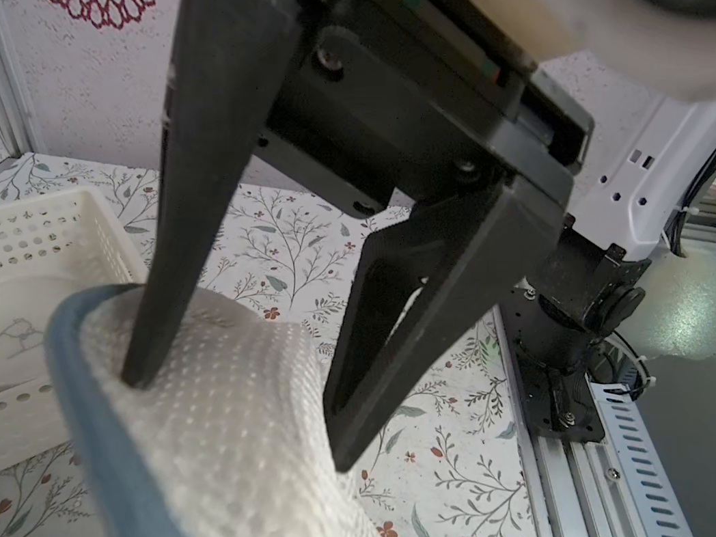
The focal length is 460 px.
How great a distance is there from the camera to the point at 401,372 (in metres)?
0.113

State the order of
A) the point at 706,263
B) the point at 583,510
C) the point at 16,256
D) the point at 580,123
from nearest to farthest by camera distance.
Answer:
1. the point at 580,123
2. the point at 583,510
3. the point at 16,256
4. the point at 706,263

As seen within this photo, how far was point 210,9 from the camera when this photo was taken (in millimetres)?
84

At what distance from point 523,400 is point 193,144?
0.435 metres

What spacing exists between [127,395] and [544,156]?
105 mm

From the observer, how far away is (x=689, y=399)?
0.492m

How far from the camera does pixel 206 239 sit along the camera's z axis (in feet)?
0.300

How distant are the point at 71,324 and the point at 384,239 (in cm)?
8.8

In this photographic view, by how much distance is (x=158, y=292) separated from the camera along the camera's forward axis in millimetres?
89

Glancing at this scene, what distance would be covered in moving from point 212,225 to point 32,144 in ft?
2.781

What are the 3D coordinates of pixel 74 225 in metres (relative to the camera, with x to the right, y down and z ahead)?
(-0.325, -0.044, 0.514)

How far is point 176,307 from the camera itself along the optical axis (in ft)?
0.295

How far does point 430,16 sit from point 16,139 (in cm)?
84.2

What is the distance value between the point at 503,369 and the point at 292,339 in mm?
413

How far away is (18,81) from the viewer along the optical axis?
70.0cm

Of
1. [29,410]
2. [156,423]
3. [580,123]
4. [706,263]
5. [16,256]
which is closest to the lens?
[156,423]

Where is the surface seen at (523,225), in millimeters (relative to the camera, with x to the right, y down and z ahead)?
(38, -9, 109)

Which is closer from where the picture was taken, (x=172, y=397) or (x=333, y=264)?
(x=172, y=397)

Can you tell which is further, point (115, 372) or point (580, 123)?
point (580, 123)

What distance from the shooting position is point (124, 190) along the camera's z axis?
644 mm

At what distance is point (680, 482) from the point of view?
0.413 metres

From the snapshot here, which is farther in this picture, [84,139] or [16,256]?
[84,139]

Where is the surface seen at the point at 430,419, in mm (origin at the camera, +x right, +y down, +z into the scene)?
(66, 134, 425)
